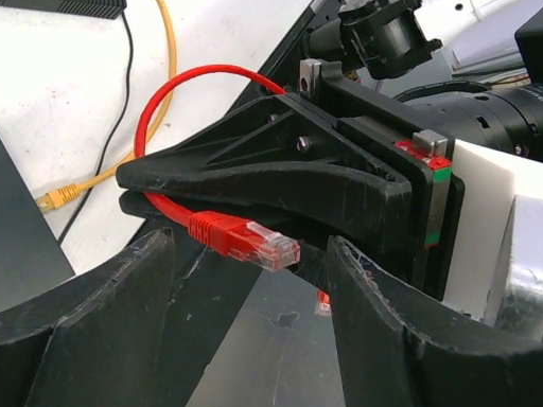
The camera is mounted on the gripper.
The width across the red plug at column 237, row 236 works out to 1.4 cm.
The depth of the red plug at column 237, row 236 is 14.2 cm.
